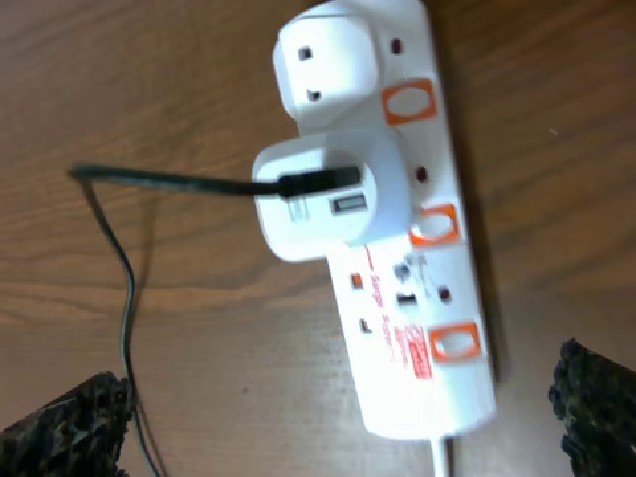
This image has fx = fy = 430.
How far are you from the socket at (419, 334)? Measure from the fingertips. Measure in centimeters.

~11.3 cm.

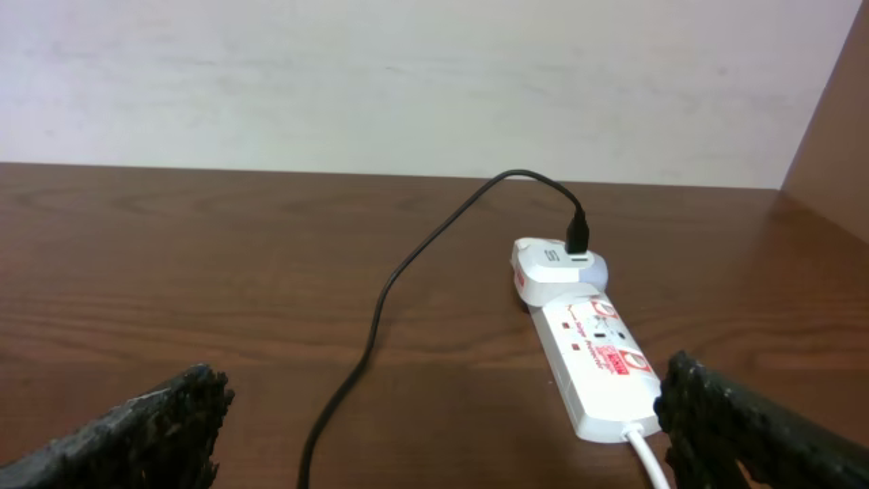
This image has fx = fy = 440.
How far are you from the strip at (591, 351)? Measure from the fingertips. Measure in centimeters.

~24.0 cm.

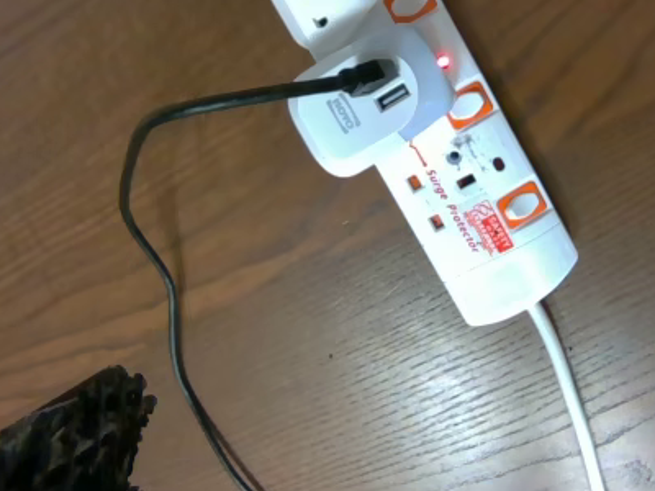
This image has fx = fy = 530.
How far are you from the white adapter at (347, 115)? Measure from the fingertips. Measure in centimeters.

~14.8 cm.

